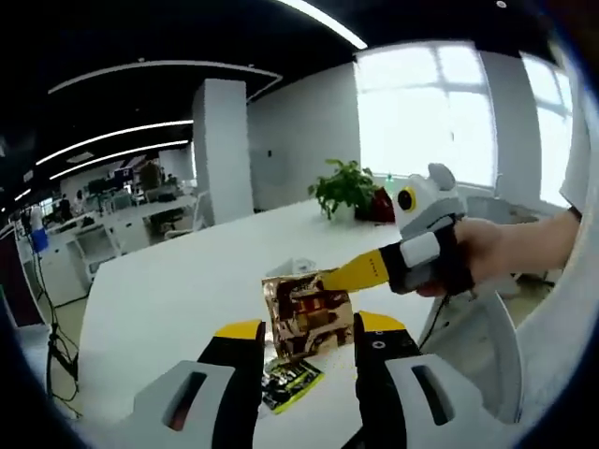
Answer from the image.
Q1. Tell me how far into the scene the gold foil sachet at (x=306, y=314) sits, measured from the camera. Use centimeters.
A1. Around 12.9 centimeters.

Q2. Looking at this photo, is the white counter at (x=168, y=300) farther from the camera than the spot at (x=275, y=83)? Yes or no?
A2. No.

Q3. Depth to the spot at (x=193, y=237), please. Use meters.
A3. Around 0.988 meters.

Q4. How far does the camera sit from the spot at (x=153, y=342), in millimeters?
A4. Around 306 millimeters.

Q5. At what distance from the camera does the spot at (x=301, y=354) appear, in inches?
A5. Around 4.5 inches.

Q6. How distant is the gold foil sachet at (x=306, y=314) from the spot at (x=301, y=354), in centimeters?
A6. Around 2.9 centimeters.

